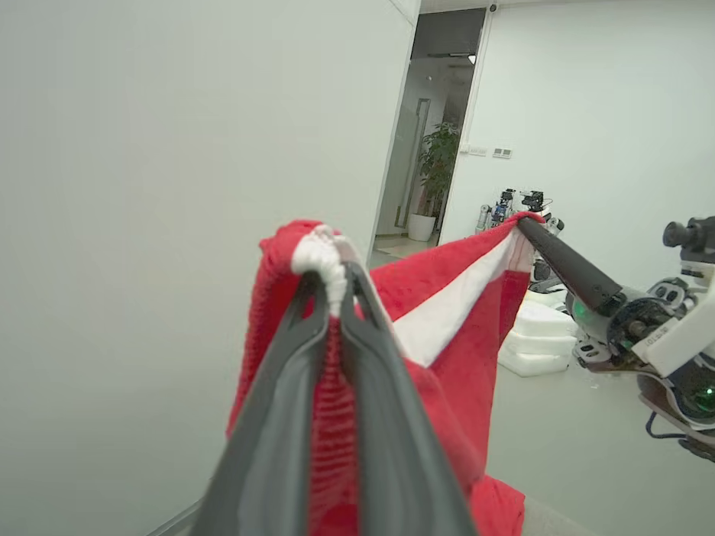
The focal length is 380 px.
Pixel x=209, y=25 sits 0.51 m from the camera.
Looking through the camera, pixel x=611, y=398 is about 1.94 m away.
Between pixel x=528, y=403 and pixel x=474, y=133, the one lying at greater depth is pixel x=474, y=133.
